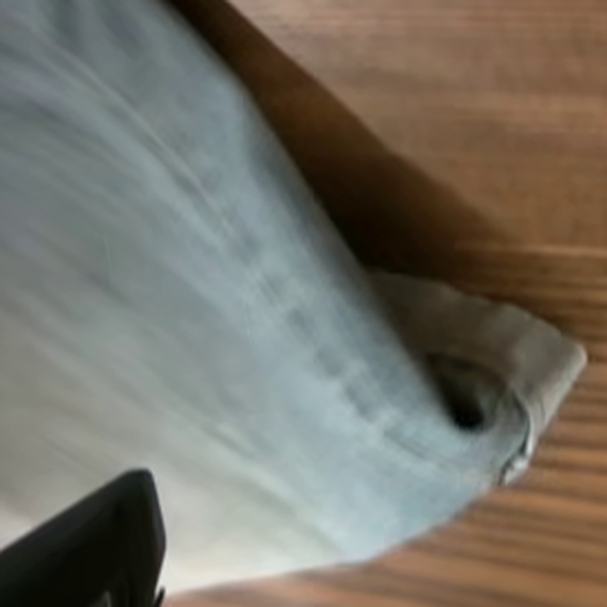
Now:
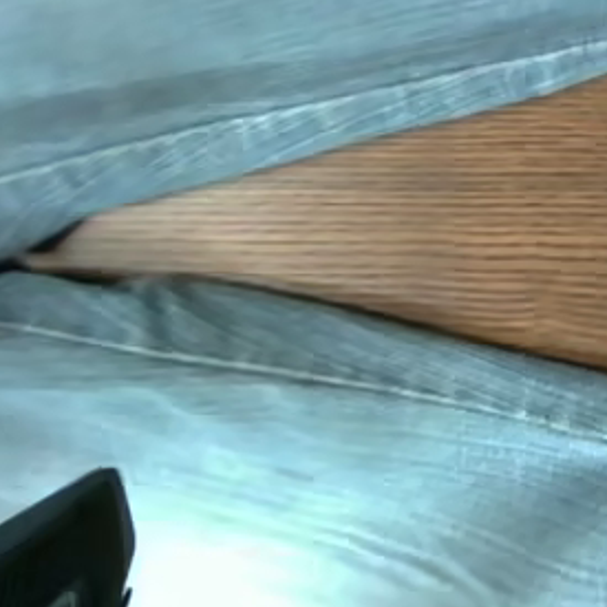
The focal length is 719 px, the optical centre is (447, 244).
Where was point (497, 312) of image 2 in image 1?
out of view
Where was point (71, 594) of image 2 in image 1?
on the gripper
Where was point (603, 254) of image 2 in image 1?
out of view
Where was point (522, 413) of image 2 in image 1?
out of view
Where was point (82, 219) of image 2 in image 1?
out of view
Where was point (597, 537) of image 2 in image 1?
out of view
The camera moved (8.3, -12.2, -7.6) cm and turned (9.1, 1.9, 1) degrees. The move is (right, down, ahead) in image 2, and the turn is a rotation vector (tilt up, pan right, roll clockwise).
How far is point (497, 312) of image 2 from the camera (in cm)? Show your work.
In image 1: out of view, so can't triangulate
Estimated depth ≈ 20.0 cm
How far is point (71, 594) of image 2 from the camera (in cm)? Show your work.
In image 1: it moves with the camera, so can't triangulate
Estimated depth ≈ 8.0 cm
